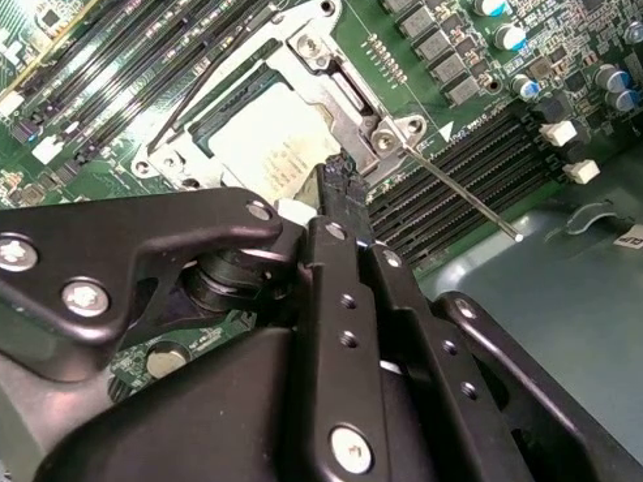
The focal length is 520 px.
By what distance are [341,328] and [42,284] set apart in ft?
0.15

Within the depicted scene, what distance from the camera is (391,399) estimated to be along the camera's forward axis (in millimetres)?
89

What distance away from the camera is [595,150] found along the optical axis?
8.42 inches

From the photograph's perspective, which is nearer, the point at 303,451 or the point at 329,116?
the point at 303,451

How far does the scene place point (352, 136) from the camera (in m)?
0.20

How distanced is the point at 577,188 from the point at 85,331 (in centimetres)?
20.8

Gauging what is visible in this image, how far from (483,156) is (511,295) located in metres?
0.06

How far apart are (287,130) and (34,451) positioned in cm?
14.9

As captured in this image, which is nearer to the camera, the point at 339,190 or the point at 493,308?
the point at 339,190

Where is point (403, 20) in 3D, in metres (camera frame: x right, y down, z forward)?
(0.028, -0.077, 0.178)

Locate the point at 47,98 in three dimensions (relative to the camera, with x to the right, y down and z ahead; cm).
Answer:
(-10.1, -5.3, 18.2)

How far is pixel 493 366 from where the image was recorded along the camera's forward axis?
111 mm

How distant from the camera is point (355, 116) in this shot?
0.19 metres

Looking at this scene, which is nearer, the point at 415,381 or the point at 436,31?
the point at 415,381

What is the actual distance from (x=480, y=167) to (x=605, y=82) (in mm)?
53

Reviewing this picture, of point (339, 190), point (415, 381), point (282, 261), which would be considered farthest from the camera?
point (339, 190)

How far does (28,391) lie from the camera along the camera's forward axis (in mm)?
66

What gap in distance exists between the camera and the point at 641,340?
163mm

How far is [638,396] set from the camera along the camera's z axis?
0.497 ft

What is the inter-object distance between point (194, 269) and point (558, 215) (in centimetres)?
16.6

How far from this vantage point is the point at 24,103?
6.84 inches

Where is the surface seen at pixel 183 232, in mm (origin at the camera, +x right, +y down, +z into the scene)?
(-26, -2, 97)

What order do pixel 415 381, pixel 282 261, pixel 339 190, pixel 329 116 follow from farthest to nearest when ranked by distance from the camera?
pixel 329 116 → pixel 339 190 → pixel 282 261 → pixel 415 381
